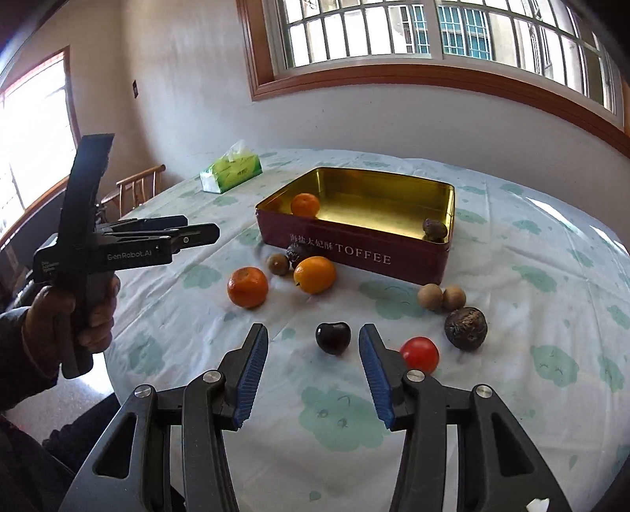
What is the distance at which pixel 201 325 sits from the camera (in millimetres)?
220

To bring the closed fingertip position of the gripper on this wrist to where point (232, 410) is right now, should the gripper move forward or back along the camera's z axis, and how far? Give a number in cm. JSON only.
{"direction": "back", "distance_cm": 6.6}

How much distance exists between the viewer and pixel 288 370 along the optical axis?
0.176 metres

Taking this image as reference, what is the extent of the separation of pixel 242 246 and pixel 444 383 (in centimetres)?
28.5

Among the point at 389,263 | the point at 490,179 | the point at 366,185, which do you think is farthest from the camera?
the point at 490,179

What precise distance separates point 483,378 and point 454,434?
5.2cm

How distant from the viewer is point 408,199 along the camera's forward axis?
0.352 m

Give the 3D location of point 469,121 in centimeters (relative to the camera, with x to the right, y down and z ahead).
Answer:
(43.3, -40.7, 47.7)

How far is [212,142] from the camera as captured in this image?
47.93 inches

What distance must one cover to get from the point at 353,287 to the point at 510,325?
165 mm

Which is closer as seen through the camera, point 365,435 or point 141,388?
point 141,388

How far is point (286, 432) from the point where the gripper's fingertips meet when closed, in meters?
0.078

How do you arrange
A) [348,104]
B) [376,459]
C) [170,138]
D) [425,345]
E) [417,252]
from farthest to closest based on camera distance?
[170,138]
[348,104]
[417,252]
[425,345]
[376,459]

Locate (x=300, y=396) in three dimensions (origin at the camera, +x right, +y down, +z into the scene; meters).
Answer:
(-0.010, 0.093, 0.159)

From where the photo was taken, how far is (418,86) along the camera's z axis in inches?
19.81

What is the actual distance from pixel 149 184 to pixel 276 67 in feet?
2.919

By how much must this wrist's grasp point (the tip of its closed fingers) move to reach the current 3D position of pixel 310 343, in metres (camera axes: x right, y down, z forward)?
(-0.004, 0.025, 0.066)

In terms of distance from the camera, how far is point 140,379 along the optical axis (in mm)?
172

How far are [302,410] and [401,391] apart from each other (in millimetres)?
108

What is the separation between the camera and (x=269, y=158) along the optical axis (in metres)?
0.706

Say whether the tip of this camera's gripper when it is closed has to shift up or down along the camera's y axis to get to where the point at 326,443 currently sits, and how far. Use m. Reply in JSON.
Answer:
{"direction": "down", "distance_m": 0.078}

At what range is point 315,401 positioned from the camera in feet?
0.507

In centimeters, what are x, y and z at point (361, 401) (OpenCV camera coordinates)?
(3.3, 9.4, 15.0)

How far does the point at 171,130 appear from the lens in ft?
4.717

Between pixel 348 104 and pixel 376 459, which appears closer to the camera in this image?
pixel 376 459

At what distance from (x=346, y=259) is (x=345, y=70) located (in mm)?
710

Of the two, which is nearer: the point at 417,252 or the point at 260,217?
the point at 417,252
